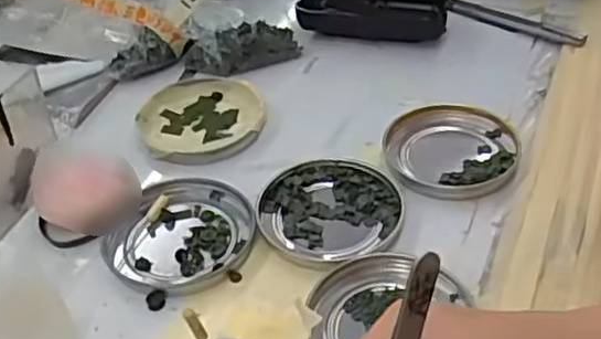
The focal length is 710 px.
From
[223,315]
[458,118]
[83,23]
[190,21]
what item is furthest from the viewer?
[83,23]

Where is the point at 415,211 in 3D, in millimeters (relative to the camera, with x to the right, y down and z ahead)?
(64, 23, 392)

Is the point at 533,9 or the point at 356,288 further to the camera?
the point at 533,9

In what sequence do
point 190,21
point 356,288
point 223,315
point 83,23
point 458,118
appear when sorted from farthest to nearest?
1. point 83,23
2. point 190,21
3. point 458,118
4. point 356,288
5. point 223,315

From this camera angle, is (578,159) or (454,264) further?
(578,159)

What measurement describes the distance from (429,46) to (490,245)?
203 millimetres

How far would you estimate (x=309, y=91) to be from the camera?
506mm

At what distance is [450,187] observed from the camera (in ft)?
1.32

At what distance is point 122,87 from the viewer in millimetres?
499

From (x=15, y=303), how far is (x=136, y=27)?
264 mm

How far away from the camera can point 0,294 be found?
0.30 m

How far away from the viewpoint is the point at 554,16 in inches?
21.34

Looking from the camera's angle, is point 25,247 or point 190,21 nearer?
point 25,247

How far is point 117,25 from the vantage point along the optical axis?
0.53 m

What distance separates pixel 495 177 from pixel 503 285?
77 millimetres

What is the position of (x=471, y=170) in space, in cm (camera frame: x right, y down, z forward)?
(9.8, 0.1, 40.5)

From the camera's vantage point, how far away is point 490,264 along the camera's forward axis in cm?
36.3

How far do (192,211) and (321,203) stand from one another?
0.239ft

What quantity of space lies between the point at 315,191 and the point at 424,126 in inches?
3.53

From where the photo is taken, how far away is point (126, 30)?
0.52 metres

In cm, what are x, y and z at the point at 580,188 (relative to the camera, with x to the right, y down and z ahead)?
(15.7, 1.0, 39.2)

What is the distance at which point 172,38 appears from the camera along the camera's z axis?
0.51 metres

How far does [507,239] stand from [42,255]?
0.25 metres
